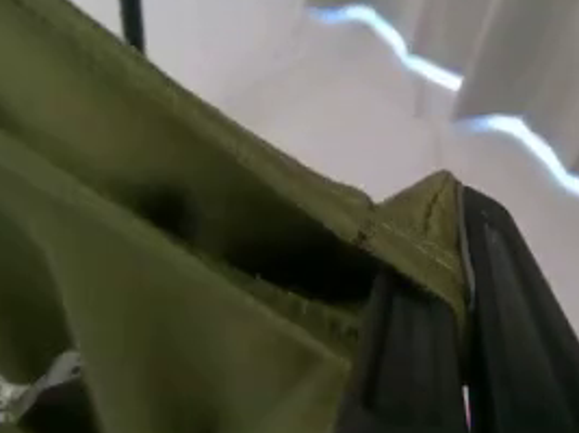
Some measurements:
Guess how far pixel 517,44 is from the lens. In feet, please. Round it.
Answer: around 4 feet
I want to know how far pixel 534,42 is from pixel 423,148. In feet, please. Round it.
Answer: around 1 foot
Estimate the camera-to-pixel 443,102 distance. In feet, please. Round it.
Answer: around 5 feet
